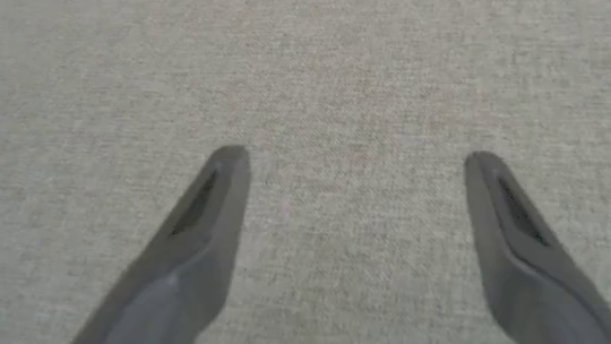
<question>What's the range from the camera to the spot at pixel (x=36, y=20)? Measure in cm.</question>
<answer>26.9 cm or so.</answer>
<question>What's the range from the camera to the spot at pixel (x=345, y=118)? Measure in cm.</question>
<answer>16.7 cm or so.</answer>
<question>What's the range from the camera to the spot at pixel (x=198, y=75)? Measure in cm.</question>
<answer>20.2 cm or so.</answer>
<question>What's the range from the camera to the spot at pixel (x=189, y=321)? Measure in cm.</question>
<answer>8.0 cm or so.</answer>
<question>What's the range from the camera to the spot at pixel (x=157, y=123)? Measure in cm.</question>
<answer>19.0 cm or so.</answer>
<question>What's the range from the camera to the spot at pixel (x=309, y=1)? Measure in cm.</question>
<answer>21.5 cm or so.</answer>
